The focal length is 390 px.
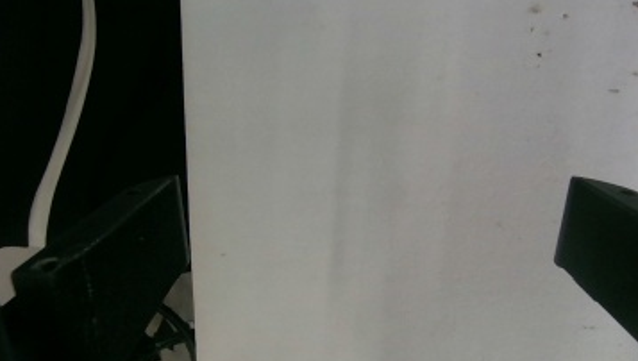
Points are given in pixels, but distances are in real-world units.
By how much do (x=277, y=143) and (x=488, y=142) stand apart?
0.365ft

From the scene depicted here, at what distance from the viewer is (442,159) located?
7.95 inches

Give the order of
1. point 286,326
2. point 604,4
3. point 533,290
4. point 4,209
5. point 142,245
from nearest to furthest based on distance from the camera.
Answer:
point 142,245, point 604,4, point 533,290, point 286,326, point 4,209

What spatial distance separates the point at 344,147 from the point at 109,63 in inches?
8.22

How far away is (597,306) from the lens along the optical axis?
203mm

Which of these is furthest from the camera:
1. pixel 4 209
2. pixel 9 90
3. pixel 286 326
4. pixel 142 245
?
pixel 4 209

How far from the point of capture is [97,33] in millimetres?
294

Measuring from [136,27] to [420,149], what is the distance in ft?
0.783

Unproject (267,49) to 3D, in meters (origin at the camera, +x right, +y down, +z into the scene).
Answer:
(-0.027, -0.070, 0.205)

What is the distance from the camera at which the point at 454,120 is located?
0.649ft

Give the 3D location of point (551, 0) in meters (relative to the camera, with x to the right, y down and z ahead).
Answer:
(0.114, -0.088, 0.183)

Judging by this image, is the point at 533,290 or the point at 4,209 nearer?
the point at 533,290

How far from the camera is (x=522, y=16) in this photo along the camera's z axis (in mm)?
186

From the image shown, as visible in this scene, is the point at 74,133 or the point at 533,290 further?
the point at 74,133

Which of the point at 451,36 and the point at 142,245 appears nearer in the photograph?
the point at 142,245

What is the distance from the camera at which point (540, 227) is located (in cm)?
20.1

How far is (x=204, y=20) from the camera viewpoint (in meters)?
0.207

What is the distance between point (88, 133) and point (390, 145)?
23.6 cm

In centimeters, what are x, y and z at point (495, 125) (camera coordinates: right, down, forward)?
(9.1, -2.8, 19.6)

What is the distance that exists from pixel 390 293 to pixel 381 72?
0.397 ft

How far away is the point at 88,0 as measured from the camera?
0.287m

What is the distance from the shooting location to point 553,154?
0.636 ft

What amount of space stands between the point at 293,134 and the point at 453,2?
0.346 feet
